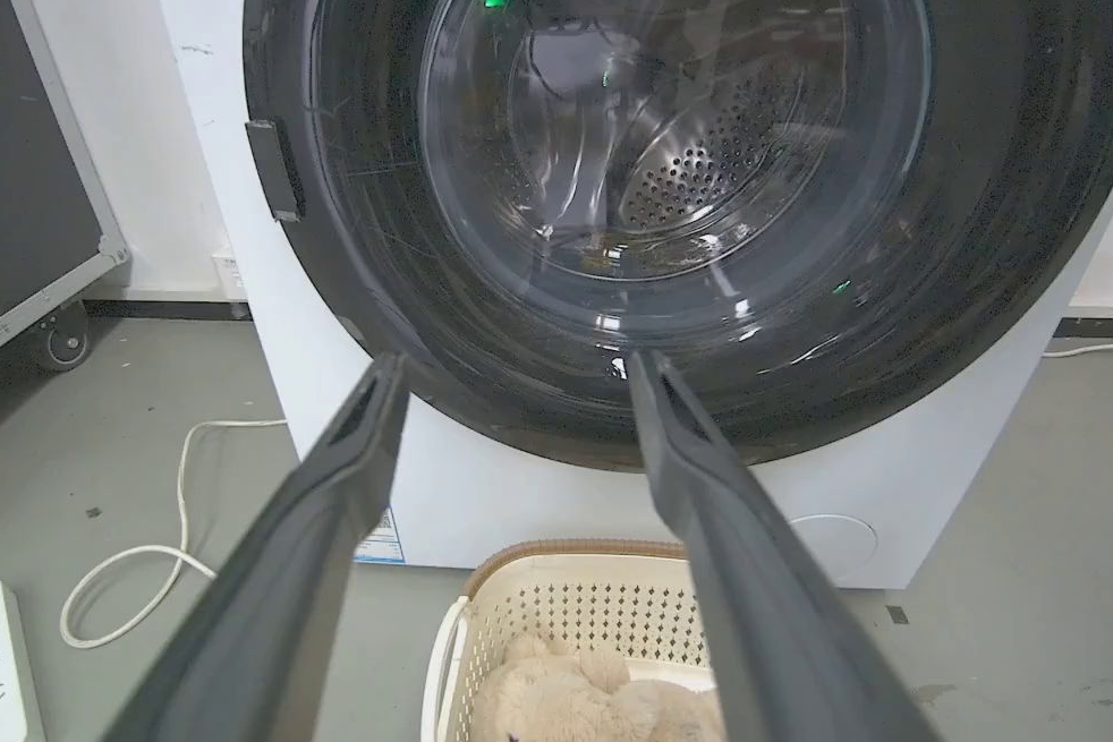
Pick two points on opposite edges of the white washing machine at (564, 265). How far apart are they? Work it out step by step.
Real size ≈ 59.4 cm
Endpoints: (239, 265), (1085, 265)
Size in pixels = 1085 - 239 = 846 px
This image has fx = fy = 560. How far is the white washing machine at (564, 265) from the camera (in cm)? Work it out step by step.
Distance from the camera = focal length × real size / size in pixels = 560 × 59.4 / 846 = 39.3 cm
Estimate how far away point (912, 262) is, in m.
0.343
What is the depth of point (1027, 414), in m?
0.823
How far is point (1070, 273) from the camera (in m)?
0.361
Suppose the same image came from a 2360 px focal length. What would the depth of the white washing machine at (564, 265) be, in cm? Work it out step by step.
Distance from the camera = focal length × real size / size in pixels = 2360 × 59.4 / 846 = 165.7 cm
